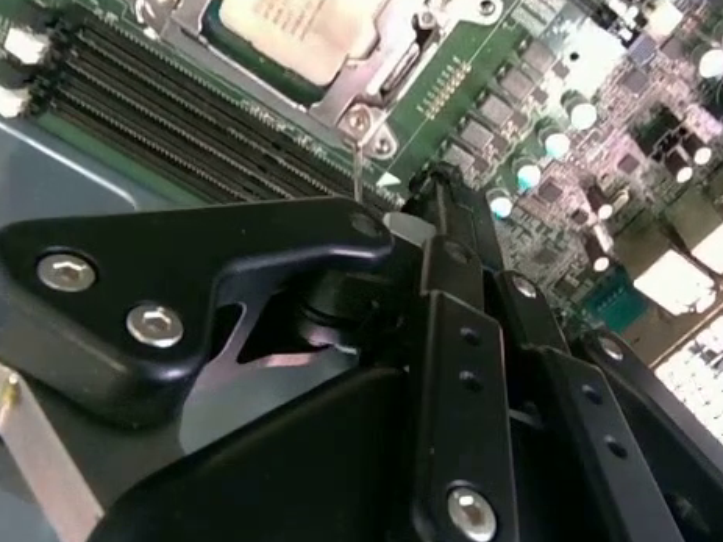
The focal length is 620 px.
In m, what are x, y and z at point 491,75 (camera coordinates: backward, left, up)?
(-0.197, -0.042, 0.063)

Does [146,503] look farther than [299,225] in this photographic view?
No

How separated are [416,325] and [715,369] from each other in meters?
0.235

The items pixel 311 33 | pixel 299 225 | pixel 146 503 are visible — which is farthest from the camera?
pixel 311 33

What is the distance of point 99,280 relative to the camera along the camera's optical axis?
3.05 inches

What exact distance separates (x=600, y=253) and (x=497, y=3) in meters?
0.096

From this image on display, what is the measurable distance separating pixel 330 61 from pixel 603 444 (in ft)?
0.480

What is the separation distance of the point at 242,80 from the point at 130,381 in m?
0.152

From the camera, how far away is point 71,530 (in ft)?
0.236

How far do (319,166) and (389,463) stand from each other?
15.6cm

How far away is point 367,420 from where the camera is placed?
3.18 inches

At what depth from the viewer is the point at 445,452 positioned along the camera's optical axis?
70mm

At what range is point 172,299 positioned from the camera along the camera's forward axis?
8.0cm

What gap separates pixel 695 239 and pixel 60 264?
18.9 cm

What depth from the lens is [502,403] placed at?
8.3 centimetres

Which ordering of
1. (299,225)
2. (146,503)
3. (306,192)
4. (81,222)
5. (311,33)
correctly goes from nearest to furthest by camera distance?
(146,503) → (81,222) → (299,225) → (311,33) → (306,192)

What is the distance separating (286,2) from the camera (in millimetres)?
181

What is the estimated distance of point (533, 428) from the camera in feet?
0.302

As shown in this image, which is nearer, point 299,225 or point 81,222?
point 81,222

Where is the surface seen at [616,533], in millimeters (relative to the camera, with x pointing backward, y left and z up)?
(-69, -29, -30)

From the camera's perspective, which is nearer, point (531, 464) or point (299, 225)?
point (531, 464)

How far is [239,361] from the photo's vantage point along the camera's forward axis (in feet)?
0.346

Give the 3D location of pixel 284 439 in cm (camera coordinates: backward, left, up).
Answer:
(-7.3, 0.9, -1.9)
